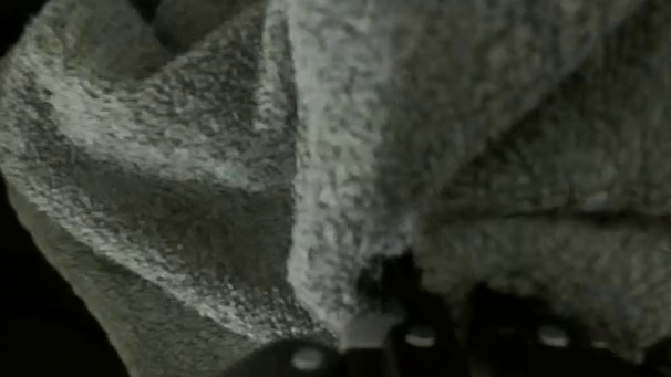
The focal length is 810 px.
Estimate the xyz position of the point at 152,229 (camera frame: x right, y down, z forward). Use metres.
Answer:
(-0.054, 0.012, 0.237)

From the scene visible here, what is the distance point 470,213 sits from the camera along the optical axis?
14.6cm

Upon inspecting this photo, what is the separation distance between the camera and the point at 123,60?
0.723ft

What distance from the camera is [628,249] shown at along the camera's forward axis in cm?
14.5

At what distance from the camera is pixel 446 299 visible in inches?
5.66

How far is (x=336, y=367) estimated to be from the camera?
12.3 cm

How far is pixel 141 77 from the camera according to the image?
0.214 metres

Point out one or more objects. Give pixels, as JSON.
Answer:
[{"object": "dark grey towel", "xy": [517, 48]}]

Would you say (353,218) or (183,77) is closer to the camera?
(353,218)

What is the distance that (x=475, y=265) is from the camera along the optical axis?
0.146 m

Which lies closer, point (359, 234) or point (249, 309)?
point (359, 234)

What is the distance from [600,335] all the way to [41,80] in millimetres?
166

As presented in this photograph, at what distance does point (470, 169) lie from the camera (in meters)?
0.144

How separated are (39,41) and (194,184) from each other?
6.0 cm

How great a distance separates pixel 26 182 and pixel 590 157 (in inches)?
6.69

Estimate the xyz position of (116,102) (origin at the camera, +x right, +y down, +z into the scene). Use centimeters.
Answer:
(-5.8, -2.3, 21.4)

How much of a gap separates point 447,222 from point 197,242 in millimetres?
109

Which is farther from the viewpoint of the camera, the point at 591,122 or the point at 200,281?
the point at 200,281
